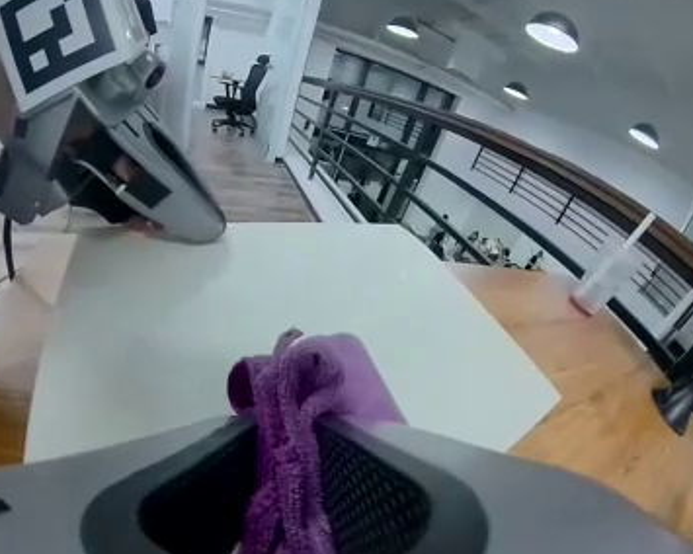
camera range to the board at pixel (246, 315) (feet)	0.5
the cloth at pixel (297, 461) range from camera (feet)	0.3
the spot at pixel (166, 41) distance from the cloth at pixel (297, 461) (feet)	10.9
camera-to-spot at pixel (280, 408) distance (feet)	0.3
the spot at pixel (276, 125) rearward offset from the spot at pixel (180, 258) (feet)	9.4
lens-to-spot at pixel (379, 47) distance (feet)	16.1
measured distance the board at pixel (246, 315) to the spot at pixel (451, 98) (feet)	24.1
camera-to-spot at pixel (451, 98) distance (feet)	19.3
